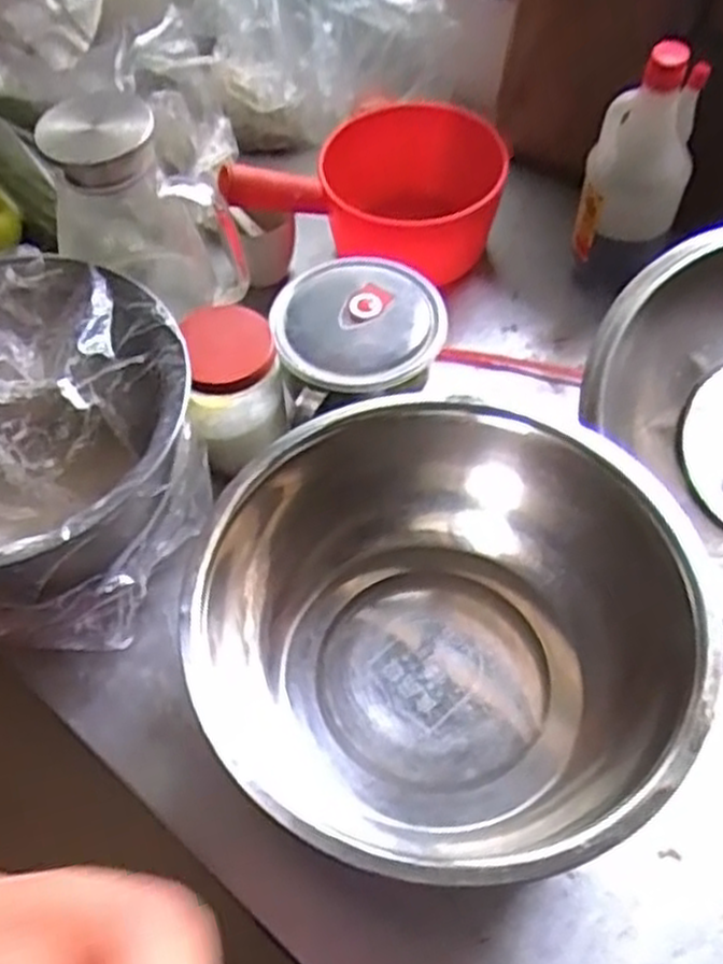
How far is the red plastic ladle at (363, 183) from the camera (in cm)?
85.2
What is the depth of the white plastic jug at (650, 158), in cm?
75.4
